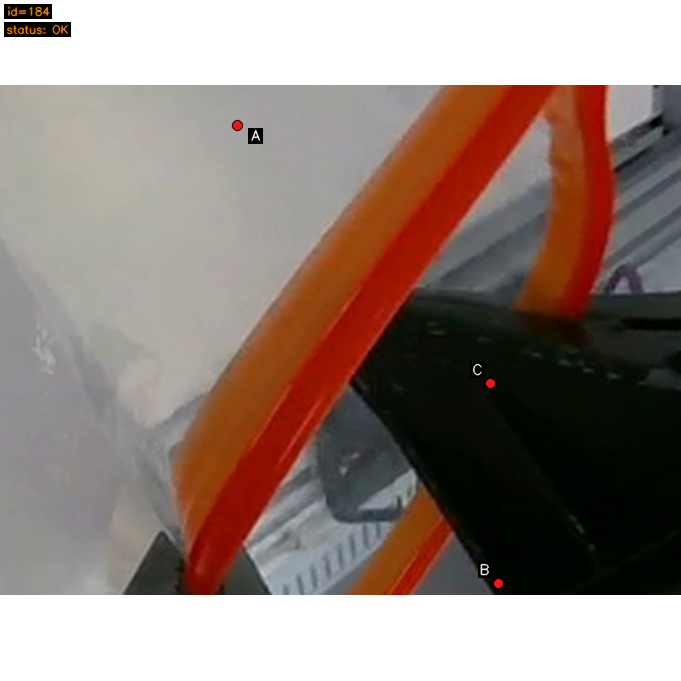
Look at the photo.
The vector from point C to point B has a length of 44 mm.
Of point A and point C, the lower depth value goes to point C.
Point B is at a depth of 221 mm.
